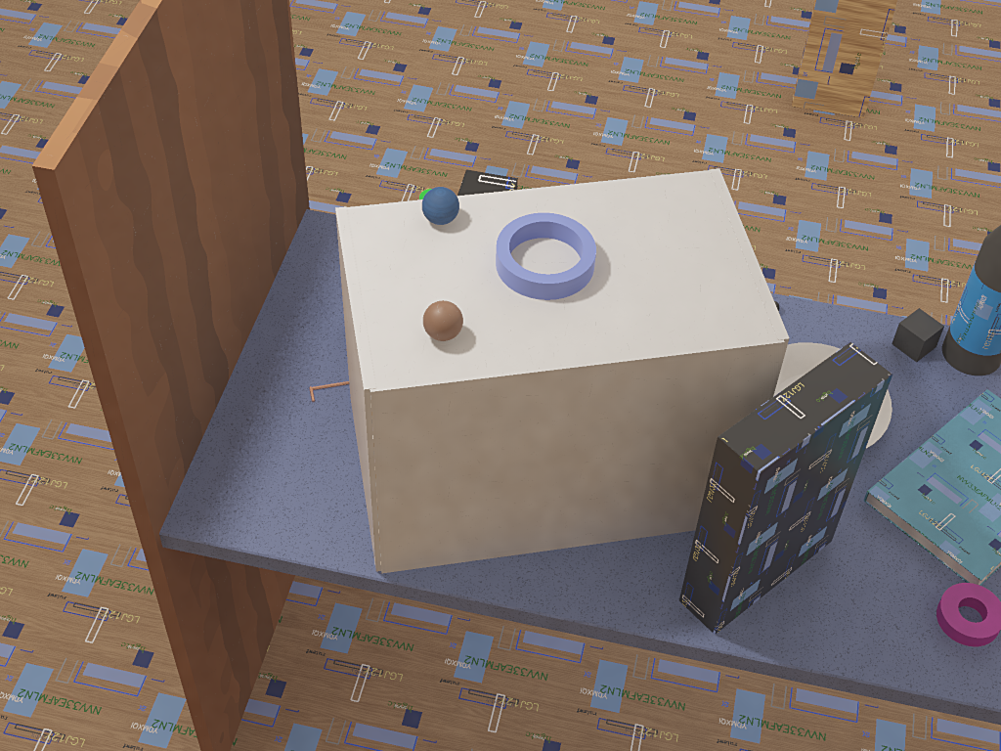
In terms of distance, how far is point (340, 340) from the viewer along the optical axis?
1.849 metres

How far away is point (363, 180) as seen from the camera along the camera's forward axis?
295.1 cm

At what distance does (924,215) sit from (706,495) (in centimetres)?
167.3

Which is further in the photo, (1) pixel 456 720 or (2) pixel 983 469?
(1) pixel 456 720

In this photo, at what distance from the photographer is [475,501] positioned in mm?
1552

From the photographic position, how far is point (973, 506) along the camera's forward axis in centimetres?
168.6

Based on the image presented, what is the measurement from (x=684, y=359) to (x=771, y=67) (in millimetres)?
1961

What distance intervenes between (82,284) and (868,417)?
0.782 m

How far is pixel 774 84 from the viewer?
318.9cm

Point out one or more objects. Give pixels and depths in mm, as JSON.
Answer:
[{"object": "box", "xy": [781, 485], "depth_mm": 1425}]

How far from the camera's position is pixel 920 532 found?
1.660 m

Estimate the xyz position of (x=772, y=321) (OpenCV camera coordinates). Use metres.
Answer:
(0.273, -0.054, 1.455)

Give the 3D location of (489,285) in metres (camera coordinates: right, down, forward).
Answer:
(-0.011, -0.092, 1.477)

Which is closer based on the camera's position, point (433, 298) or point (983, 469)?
point (433, 298)

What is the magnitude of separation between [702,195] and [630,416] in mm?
267

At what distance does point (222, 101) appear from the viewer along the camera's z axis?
62.59 inches

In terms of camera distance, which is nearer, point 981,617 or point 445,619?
point 981,617

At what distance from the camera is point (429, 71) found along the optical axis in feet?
10.440
